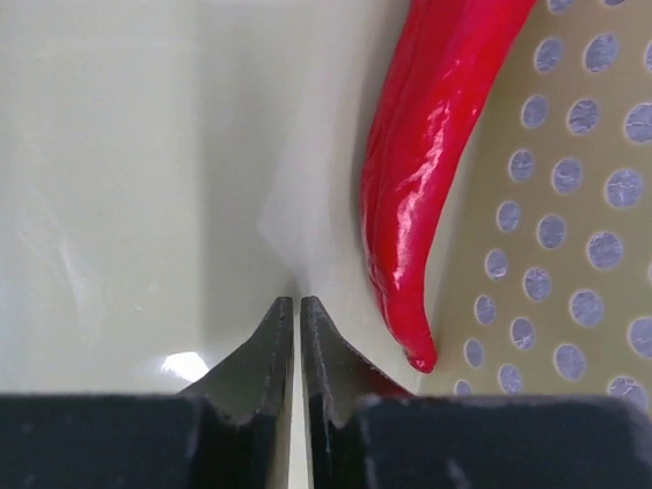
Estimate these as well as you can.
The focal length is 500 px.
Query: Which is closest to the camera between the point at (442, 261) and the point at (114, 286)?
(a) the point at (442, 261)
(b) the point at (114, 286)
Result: (b) the point at (114, 286)
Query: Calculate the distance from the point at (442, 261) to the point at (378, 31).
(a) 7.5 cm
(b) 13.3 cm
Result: (a) 7.5 cm
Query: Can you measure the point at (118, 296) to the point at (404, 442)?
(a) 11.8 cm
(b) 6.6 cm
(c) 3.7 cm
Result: (a) 11.8 cm
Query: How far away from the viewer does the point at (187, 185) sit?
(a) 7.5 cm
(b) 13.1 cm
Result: (b) 13.1 cm
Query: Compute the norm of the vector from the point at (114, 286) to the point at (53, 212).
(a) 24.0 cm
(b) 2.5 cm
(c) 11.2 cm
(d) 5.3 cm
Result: (b) 2.5 cm
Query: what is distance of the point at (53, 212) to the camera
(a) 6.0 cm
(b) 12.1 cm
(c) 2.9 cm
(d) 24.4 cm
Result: (b) 12.1 cm
